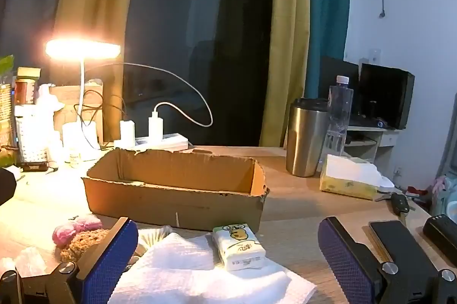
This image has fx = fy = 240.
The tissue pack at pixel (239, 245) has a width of 4.9 cm.
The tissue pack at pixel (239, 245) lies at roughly 24.8 cm from the camera.
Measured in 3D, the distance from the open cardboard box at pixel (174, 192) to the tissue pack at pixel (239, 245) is 10.0 cm.
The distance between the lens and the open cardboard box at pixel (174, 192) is 27.8 cm.
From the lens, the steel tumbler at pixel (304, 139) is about 47.0 cm away.
